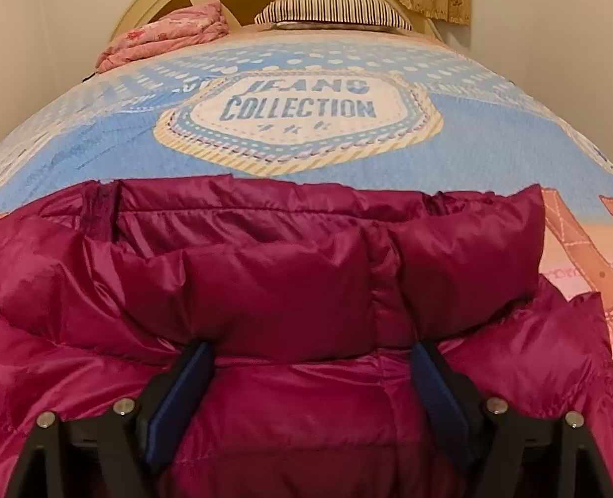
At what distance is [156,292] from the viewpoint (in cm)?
9.7

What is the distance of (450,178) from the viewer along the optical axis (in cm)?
21.5

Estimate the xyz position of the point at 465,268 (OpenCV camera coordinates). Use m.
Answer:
(0.058, 0.006, 0.100)

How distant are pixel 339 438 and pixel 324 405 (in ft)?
0.04

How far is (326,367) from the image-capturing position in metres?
0.11

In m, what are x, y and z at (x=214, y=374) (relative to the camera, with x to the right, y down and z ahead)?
(-0.034, 0.046, 0.102)

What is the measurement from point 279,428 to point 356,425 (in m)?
0.03

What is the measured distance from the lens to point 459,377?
0.259ft

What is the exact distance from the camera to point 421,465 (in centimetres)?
7.1

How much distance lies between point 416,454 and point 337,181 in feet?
0.58

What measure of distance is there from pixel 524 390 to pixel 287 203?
12.4 cm

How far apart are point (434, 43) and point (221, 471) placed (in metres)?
1.28

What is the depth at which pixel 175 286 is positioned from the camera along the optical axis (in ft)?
0.32

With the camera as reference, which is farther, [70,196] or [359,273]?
[70,196]

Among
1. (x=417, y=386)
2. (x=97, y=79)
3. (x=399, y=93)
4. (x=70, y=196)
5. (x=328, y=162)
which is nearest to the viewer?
(x=417, y=386)

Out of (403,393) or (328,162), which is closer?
(403,393)

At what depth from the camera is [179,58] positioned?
70.0cm

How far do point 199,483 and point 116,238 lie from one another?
108 millimetres

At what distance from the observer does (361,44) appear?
2.263 feet

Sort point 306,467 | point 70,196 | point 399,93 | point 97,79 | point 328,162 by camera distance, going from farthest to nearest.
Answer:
point 97,79 > point 399,93 > point 328,162 > point 70,196 > point 306,467

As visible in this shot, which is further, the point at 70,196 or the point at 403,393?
the point at 70,196

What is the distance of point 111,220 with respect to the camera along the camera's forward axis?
0.12m

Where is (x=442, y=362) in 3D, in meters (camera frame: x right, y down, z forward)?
(0.045, 0.037, 0.088)
